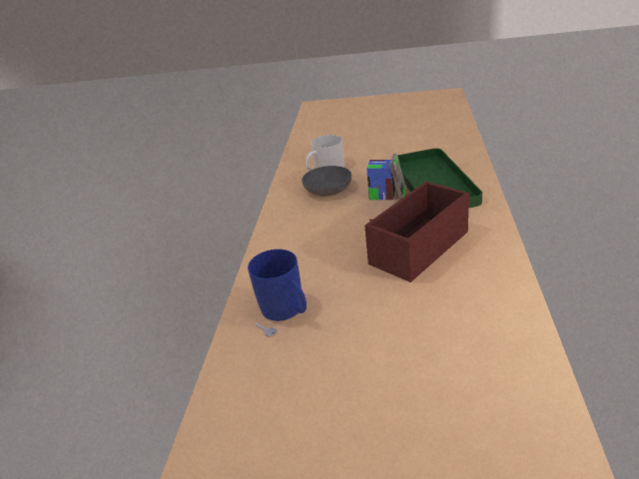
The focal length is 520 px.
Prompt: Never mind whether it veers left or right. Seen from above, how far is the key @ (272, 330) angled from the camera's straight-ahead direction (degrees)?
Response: 43°.

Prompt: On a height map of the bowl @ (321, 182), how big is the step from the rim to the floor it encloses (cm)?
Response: 3.9 centimetres.

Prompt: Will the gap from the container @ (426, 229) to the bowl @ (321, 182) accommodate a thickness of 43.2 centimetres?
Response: No.

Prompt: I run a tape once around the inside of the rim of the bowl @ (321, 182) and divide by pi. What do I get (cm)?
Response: 13.9 centimetres.

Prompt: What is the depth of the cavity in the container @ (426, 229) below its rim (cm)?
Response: 9.5 centimetres.

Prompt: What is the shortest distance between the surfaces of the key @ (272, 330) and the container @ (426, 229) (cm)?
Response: 27.1 centimetres.

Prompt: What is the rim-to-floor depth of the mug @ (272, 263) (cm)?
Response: 10.9 centimetres.

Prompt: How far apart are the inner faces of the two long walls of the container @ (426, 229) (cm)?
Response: 9.7 centimetres.

